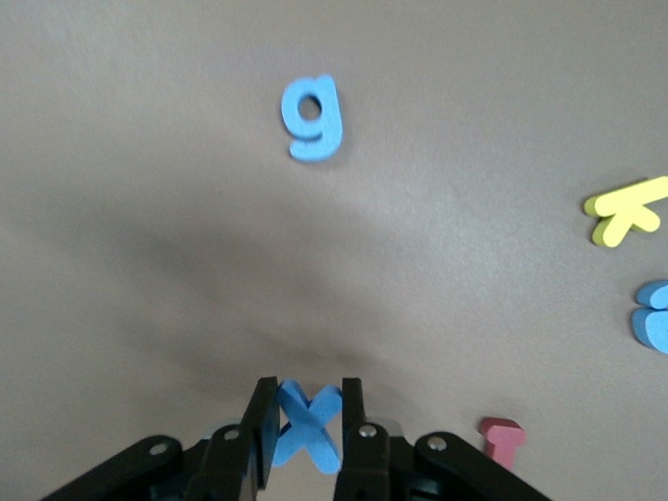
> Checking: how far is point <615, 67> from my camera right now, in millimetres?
168 millimeters.
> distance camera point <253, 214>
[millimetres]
173 millimeters.
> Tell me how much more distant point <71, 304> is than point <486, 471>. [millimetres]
79 millimeters.
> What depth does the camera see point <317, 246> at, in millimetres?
174 millimeters.
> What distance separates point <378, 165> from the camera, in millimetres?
171 millimeters.
